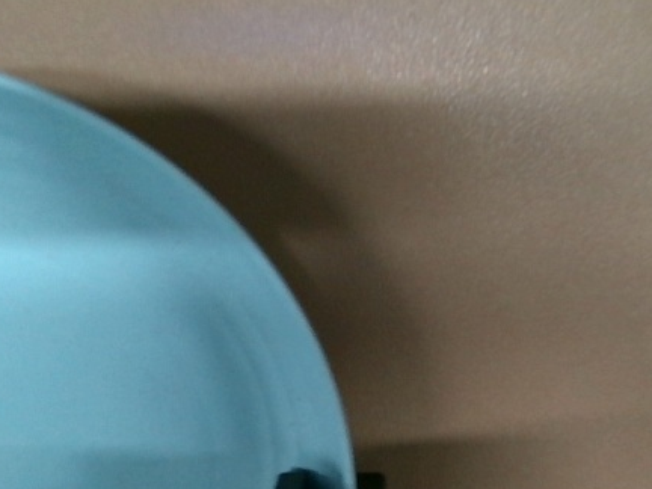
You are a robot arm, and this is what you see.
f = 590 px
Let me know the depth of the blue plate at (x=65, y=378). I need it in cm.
It's 15.3 centimeters away.
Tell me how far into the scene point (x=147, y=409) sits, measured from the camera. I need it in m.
0.153 meters from the camera.
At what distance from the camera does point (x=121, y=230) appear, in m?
0.144 meters from the camera.
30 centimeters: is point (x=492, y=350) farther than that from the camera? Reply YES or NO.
NO.
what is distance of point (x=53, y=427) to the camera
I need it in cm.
That's 15.6 centimeters.
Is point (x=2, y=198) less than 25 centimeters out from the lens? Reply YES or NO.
YES.
